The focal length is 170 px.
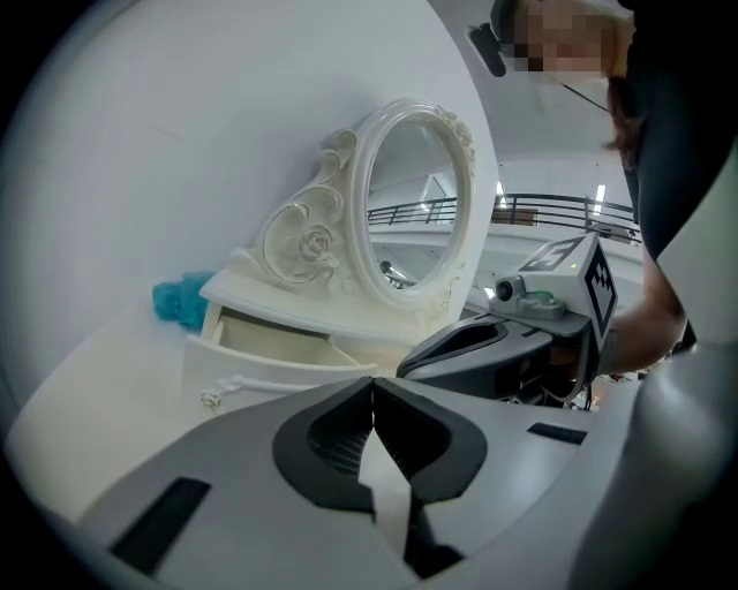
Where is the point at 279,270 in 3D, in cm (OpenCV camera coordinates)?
(-14.7, -3.9, 26.7)

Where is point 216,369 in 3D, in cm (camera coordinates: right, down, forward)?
(-9.4, 4.6, 8.1)

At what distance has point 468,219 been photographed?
590mm

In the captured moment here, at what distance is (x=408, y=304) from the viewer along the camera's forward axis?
487mm

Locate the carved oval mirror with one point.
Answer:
(414, 203)

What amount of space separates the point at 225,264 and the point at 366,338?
0.853 ft

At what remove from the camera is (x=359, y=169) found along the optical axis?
0.290m

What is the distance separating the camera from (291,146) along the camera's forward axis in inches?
9.84

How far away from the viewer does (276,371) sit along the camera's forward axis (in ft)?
0.339

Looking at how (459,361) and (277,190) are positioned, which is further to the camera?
(277,190)

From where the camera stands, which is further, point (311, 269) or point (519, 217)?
point (519, 217)

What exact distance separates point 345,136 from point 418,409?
398mm

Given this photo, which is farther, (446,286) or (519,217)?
(519,217)

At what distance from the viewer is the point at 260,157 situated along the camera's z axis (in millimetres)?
225

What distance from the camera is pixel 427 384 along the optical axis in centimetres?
9.3

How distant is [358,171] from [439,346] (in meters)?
0.328

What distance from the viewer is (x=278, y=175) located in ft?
0.838

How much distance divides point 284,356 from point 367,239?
0.854 ft
